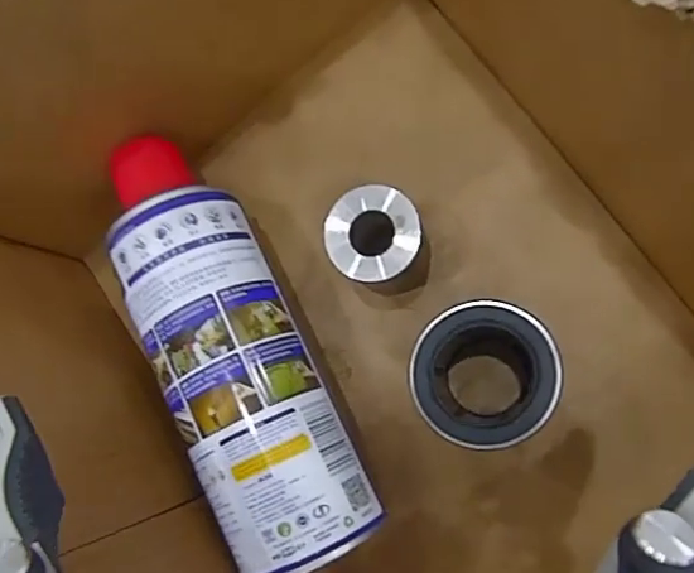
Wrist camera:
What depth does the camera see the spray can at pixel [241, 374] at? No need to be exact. Approximately 9 in
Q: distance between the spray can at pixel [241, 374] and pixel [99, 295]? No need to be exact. Approximately 5 in
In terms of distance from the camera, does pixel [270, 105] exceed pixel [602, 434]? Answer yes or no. Yes
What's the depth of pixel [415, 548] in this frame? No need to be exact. Approximately 10 in
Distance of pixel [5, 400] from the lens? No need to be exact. Approximately 4 in
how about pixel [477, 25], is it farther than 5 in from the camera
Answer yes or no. Yes
